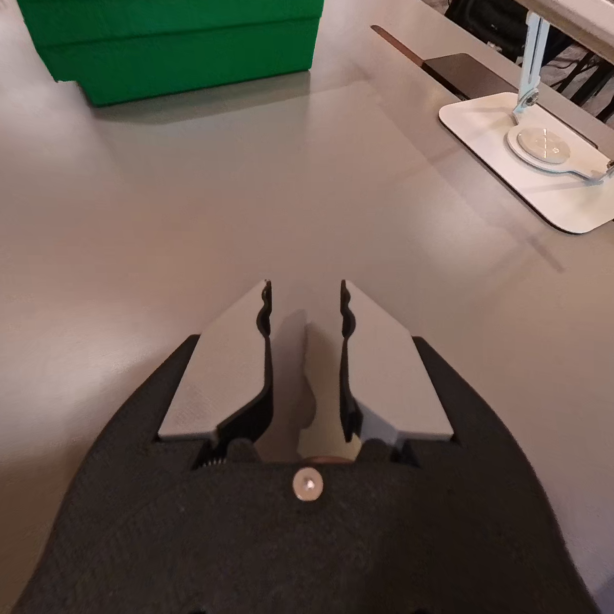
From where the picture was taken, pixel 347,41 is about 39.6 centimetres away.
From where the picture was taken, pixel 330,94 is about 32.8 centimetres away.
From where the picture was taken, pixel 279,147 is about 27.5 centimetres away.
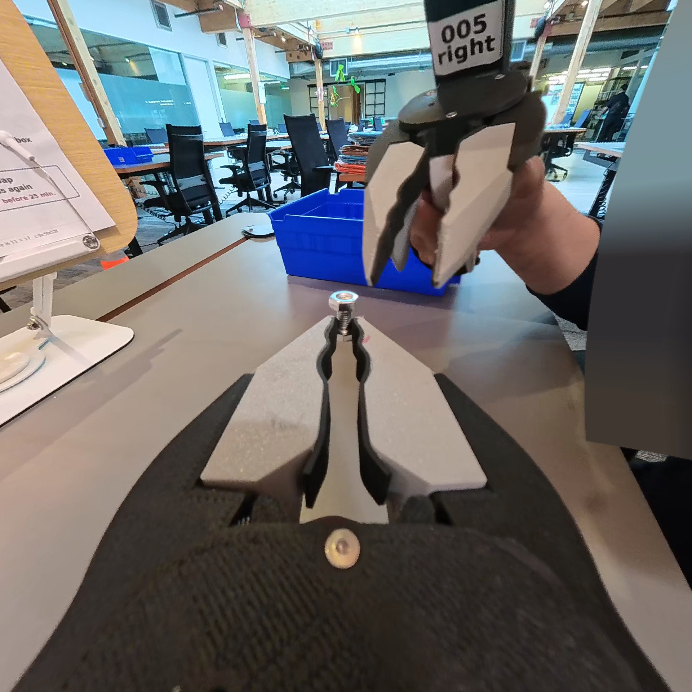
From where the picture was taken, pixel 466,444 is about 7.2 centimetres away.
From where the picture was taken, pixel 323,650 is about 4.0 centimetres away.
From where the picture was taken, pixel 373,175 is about 16.9 centimetres away.
